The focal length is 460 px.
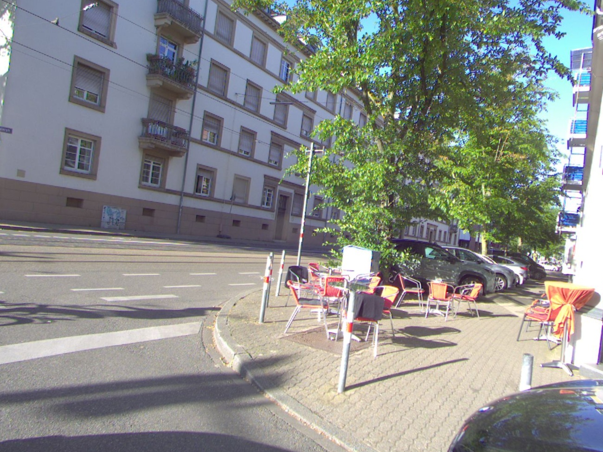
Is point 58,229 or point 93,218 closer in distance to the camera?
point 58,229

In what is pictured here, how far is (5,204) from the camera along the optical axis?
65.4 feet

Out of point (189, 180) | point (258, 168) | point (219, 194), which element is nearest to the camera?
point (189, 180)

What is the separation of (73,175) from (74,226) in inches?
90.2

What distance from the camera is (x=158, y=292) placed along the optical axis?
8.90m

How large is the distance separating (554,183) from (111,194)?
32089 millimetres

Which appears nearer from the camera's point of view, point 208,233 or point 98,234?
point 98,234

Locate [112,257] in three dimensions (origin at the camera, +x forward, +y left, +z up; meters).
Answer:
(13.42, 5.33, -0.85)

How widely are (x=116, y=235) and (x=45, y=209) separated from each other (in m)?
3.05

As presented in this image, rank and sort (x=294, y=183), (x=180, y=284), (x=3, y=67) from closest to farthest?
1. (x=180, y=284)
2. (x=3, y=67)
3. (x=294, y=183)

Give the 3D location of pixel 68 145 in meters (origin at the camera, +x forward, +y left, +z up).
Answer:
(22.15, 10.71, 3.56)

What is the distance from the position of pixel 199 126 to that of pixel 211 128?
1270 millimetres

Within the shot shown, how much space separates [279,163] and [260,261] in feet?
61.0

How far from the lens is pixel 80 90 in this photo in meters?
22.7

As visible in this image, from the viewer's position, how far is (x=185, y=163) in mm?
27891

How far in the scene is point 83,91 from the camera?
22.6 m

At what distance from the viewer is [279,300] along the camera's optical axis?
361 inches

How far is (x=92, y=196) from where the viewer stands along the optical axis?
912 inches

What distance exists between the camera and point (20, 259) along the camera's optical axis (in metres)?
10.7

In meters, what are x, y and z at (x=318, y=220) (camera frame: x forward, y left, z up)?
(41.92, -1.61, 0.44)

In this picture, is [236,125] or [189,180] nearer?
[189,180]

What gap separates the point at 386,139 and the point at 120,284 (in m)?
6.45

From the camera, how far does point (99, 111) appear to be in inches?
903
